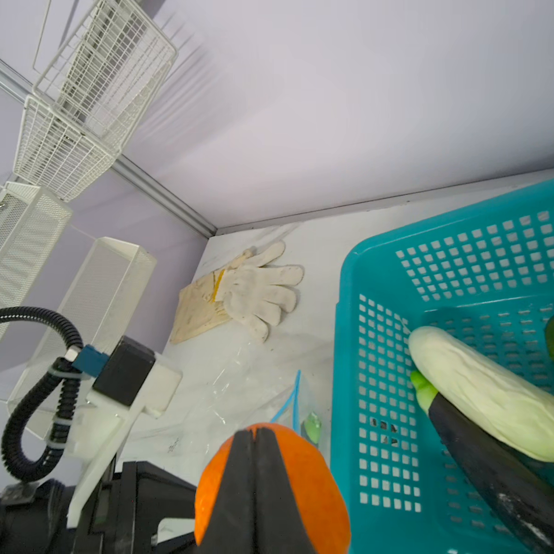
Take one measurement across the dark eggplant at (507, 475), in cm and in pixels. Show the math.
Real size ≈ 3.7 cm
Endpoints: (486, 501), (520, 461)
Apparent size = sqrt((520 - 486)^2 + (501 - 461)^2) = 52 px
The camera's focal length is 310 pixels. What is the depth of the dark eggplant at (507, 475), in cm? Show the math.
Depth = focal length * real size / apparent size = 310 * 3.7 / 52 = 22.1 cm
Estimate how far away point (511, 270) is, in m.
0.278
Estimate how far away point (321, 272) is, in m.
0.484
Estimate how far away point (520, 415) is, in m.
0.224
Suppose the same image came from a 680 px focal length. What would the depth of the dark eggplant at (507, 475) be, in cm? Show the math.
Depth = focal length * real size / apparent size = 680 * 3.7 / 52 = 48.4 cm
